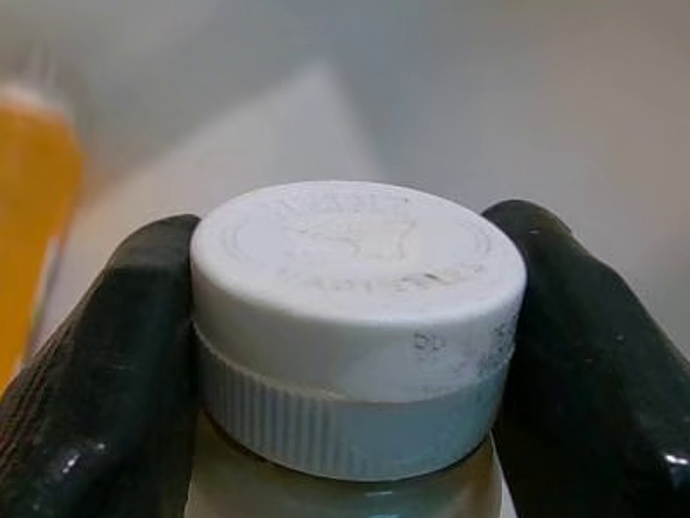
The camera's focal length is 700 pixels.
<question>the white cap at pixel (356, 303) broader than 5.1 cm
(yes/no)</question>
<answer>No</answer>
